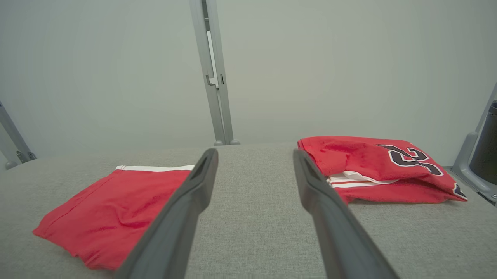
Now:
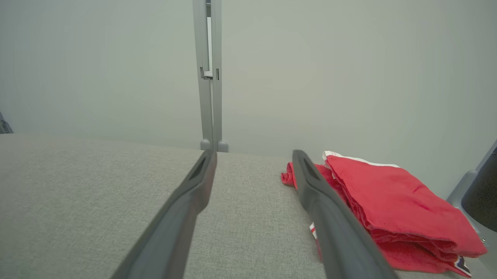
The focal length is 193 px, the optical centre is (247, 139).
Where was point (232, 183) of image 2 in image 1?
[254, 162]
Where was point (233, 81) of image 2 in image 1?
[237, 83]
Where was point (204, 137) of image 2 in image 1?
[217, 139]
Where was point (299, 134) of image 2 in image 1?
[304, 122]
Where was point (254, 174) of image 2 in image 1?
[271, 154]
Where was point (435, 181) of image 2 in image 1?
[439, 147]
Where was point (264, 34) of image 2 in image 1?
[259, 37]
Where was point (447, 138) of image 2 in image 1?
[442, 104]
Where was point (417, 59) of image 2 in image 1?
[400, 37]
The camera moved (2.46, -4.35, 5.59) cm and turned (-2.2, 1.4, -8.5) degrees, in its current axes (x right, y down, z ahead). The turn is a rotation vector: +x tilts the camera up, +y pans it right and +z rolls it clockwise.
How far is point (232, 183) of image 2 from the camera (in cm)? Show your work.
Match in image 1: (254, 162)
Lens distortion: small
Without the rotation = (254, 162) rotated by (2.2, -1.4, 8.5) degrees = (246, 155)
Parallax in y = 155 - 183 = -28 px
Pixels from centre = 155 - 139 = 16 px
Depth = (focal length * move down - pixels from centre * move ahead) / parallax = (193 * (-4.35) - 16 * 5.59) / (-28) = (-839.55 - 89.44) / (-28) = -928.99 / (-28) = 33.2 cm
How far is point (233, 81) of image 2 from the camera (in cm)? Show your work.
Match in image 1: (237, 83)
Lens distortion: small
Without the rotation = (237, 83) rotated by (2.2, -1.4, 8.5) degrees = (241, 74)
Parallax in x = 241 - 233 = 8 px, too small to triangulate
Depth ~ 62.8 cm
